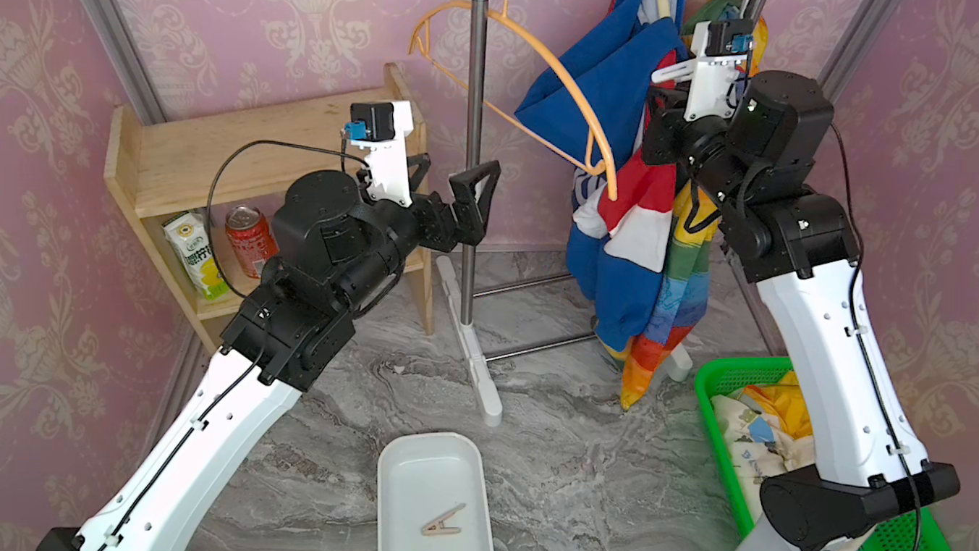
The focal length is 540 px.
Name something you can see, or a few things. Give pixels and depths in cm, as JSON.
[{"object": "white clothespin", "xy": [398, 522], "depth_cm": 85.2}, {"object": "pink clothespin", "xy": [436, 527], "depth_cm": 83.8}, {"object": "white plastic tray", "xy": [435, 515], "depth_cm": 85.2}]
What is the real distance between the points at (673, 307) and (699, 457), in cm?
33.7
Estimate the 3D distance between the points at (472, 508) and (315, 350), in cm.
54.2
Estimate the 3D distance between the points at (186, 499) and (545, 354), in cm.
75.0
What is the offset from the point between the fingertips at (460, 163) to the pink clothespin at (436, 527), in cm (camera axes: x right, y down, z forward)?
-3.1, 49.9, 26.8
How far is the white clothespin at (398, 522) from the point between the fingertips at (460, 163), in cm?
57.9
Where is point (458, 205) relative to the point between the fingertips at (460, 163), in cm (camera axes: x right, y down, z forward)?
-0.4, 5.7, -7.8
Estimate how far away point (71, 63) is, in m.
0.79
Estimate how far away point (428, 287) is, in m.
0.96
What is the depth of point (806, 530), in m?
0.47
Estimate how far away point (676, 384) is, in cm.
100.3
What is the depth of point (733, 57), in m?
0.51
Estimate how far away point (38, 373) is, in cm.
73.4
